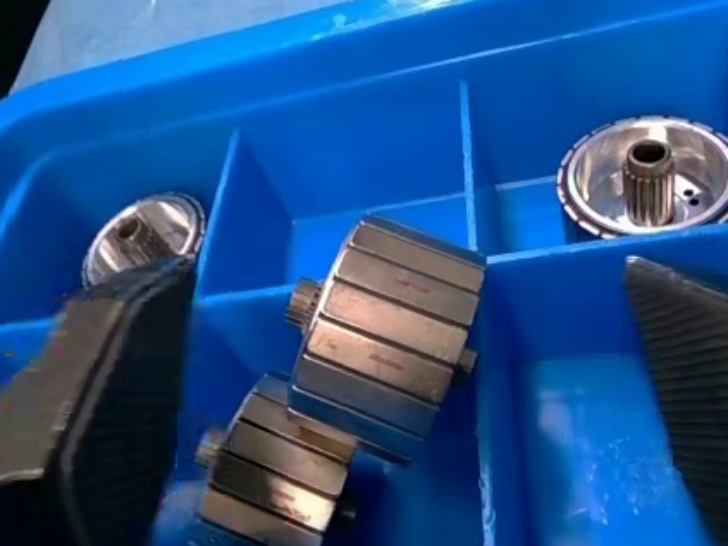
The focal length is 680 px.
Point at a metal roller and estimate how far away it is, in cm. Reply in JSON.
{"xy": [386, 321], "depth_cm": 10.8}
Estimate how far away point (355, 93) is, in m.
0.149
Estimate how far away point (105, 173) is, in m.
0.173
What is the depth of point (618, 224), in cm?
12.4
